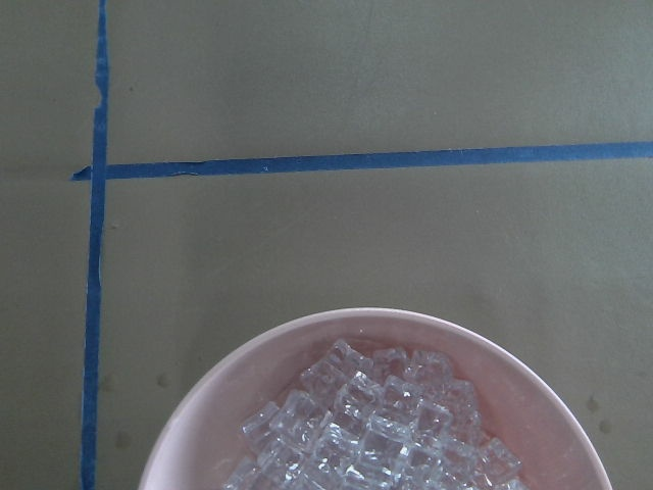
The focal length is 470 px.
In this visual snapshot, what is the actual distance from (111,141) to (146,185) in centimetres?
4.0

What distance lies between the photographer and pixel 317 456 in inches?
9.73

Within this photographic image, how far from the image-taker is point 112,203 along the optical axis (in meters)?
0.318

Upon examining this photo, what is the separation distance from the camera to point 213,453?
0.822ft

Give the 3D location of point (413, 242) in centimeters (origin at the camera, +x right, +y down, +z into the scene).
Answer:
(5.6, -0.1, 30.5)

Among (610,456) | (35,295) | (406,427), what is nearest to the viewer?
(406,427)

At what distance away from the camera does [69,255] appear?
31.6 centimetres

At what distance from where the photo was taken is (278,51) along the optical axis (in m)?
0.325

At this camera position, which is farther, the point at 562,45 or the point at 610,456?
the point at 562,45

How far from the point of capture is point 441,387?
25.3 centimetres

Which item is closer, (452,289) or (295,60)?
(452,289)

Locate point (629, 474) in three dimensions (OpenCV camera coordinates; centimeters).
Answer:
(18.2, 14.0, 28.4)

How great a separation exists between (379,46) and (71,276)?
25.8 cm

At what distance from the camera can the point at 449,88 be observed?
316 mm

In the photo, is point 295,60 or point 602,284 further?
point 295,60

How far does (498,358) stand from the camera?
0.201m

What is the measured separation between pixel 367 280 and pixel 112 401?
182 mm

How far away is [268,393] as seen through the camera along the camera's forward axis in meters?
0.263

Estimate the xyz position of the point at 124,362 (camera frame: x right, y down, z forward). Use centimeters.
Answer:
(-13.2, 7.8, 30.6)

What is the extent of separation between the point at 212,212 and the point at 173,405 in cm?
12.7

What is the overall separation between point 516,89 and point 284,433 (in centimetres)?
26.0

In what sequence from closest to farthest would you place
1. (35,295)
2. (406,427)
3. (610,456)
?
(406,427), (610,456), (35,295)

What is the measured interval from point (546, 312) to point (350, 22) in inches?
9.12
